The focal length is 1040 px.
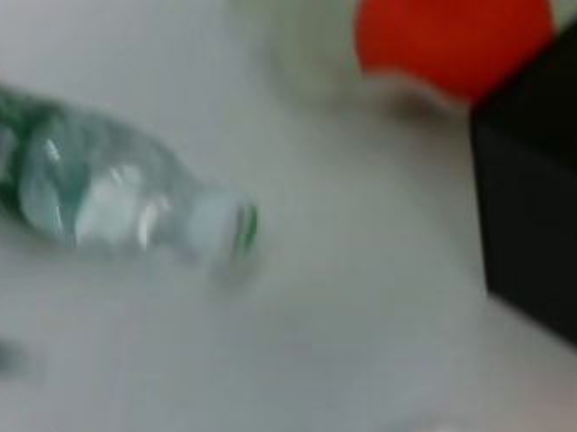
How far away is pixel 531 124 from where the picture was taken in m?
0.366

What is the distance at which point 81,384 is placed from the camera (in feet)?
1.410

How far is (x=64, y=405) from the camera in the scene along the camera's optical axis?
1.395 feet

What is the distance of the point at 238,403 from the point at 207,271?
7.0 centimetres

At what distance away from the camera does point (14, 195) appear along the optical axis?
0.450m

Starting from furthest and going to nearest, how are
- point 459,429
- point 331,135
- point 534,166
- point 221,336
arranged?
1. point 331,135
2. point 221,336
3. point 459,429
4. point 534,166

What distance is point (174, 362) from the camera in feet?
1.403

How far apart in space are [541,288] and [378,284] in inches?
2.94

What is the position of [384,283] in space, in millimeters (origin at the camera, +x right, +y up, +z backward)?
(40, -28, -433)

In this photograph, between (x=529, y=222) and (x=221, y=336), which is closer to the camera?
(x=529, y=222)

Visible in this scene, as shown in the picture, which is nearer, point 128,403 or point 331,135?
point 128,403

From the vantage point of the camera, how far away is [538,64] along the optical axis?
13.80 inches

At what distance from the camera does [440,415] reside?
0.389 m

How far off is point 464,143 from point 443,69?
4.2 centimetres

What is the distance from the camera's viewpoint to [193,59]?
21.67 inches

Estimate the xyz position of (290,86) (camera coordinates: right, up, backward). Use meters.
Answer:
(0.001, 0.064, -0.521)

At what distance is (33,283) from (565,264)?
9.40 inches

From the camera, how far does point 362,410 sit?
397mm

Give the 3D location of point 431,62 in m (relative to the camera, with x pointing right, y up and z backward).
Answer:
(0.061, 0.065, -0.448)

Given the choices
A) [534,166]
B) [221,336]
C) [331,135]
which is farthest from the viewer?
[331,135]

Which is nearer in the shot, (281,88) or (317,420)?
(317,420)

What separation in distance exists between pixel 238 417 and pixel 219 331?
0.139ft

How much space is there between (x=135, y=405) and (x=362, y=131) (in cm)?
16.8
